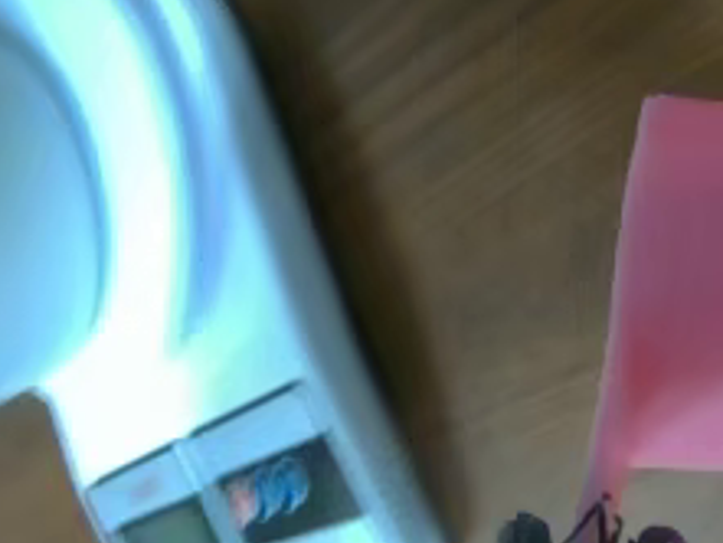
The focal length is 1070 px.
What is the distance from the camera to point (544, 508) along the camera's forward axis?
0.846 ft

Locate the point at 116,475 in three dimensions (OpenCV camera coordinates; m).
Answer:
(-0.076, 0.066, 0.381)

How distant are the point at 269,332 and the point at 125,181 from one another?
5.6cm

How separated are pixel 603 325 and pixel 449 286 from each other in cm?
4.9

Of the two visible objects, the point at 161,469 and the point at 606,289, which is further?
the point at 161,469

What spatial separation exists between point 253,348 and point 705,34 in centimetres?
15.4

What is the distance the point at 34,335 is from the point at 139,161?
5.2 cm

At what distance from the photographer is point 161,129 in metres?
0.291

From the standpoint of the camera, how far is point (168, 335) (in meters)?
0.317

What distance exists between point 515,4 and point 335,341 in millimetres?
102

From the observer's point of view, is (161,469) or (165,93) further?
(161,469)

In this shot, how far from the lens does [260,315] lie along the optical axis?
294 millimetres

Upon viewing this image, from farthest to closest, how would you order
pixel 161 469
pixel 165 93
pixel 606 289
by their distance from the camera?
pixel 161 469
pixel 165 93
pixel 606 289

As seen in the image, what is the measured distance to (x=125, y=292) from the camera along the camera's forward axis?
1.034ft

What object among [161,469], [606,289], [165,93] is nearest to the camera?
[606,289]

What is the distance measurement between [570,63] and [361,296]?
99 mm

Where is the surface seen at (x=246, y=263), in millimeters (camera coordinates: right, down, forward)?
(-28, -3, 294)

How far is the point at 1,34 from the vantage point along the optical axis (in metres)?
0.337

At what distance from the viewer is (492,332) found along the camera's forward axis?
0.260m

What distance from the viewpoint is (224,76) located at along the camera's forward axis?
29.5cm

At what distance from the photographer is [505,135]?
244mm

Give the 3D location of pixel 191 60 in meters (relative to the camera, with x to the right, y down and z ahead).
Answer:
(-0.043, -0.056, 0.295)
